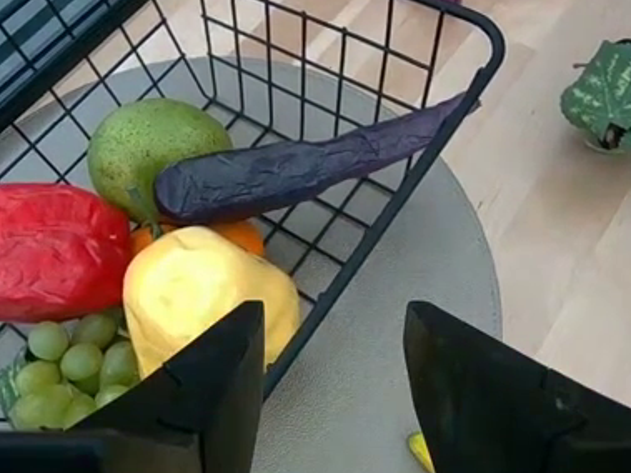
Q1. When shrinking the frame from the left edge only, which survives the crop longest, the lemon at (202,288) or the eggplant at (310,167)?
A1. the eggplant

Q2. If the image were rotated by two quarter turns, would the lemon at (202,288) sit on the right or left?
A2. right

Q3. In a horizontally flipped copy of this photo, which side would the green pear-like fruit at (152,145) be on compared with the red pepper at (44,248), right or left?
A3. left

Q4. In a mirrored copy of this image, which would be further left, the eggplant at (310,167) or the red pepper at (44,248)?
A4. the eggplant

